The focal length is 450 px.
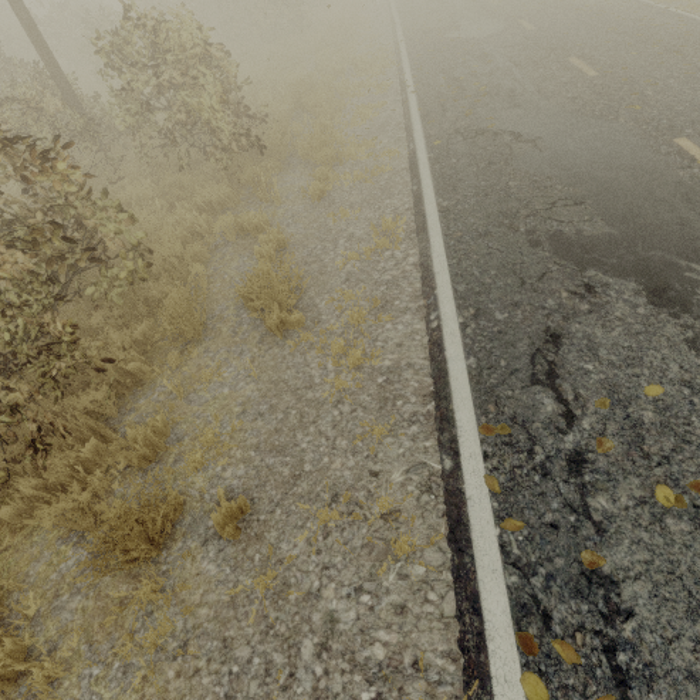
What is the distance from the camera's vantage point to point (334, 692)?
9.57 ft

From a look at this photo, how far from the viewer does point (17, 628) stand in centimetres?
364

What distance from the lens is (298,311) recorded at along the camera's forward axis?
5168 millimetres

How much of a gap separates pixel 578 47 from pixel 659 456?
11065 mm

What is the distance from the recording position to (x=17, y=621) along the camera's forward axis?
11.7 ft

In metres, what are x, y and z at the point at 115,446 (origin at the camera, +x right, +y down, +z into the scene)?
(-2.31, 0.93, 4.59)

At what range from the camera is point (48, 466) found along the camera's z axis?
436 centimetres

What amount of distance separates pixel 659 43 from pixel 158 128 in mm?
10950

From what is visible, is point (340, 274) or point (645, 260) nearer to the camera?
point (645, 260)

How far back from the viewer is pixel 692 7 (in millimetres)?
11602

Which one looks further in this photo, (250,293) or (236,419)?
(250,293)

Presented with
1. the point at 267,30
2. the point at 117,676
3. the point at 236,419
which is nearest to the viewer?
the point at 117,676

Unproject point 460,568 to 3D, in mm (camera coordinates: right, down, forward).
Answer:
(752, 1467, 3162)

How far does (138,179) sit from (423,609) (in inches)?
393

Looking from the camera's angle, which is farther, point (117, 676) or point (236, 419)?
point (236, 419)

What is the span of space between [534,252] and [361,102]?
810cm

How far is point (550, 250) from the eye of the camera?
5.17m

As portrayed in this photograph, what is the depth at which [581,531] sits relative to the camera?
10.1ft

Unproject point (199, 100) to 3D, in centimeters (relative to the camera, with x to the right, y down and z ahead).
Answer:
(-269, -449, 790)

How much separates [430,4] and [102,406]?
69.4 feet

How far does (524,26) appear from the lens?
1263 centimetres

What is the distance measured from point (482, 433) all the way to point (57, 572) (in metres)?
3.64

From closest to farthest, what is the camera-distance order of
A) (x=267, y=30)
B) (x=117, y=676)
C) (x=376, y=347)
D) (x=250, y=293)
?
(x=117, y=676) → (x=376, y=347) → (x=250, y=293) → (x=267, y=30)
